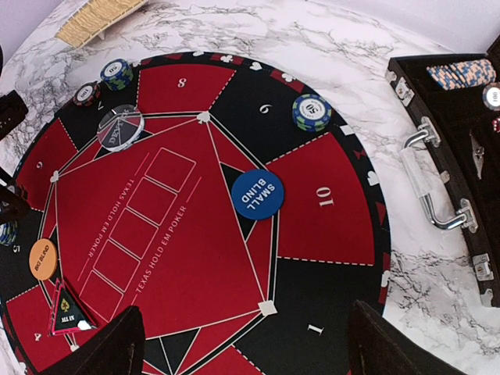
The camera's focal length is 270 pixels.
- Up/down (gripper camera) from the tool axis to the black case at (457, 112): Up
- fingertips → the orange disc: 27.5cm
- distance from camera to the black case at (457, 112): 24.3cm
- the black case at (457, 112) lateral side vs the fingertips: Right
